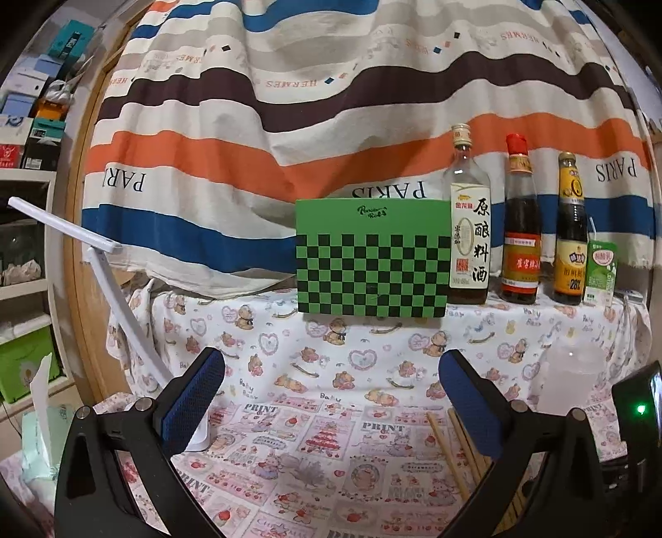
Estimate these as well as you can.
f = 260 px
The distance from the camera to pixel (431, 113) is 13.4 in.
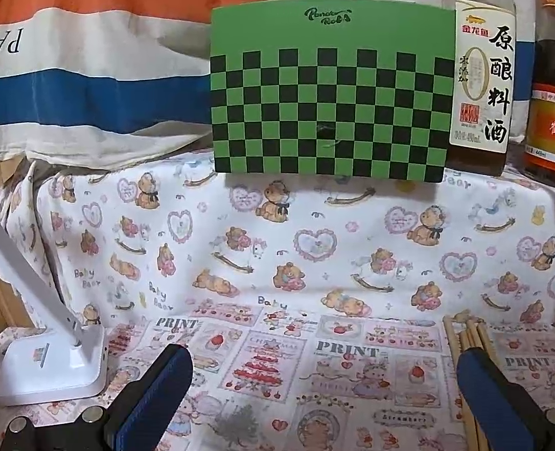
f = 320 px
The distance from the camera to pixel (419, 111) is 7.4 in.
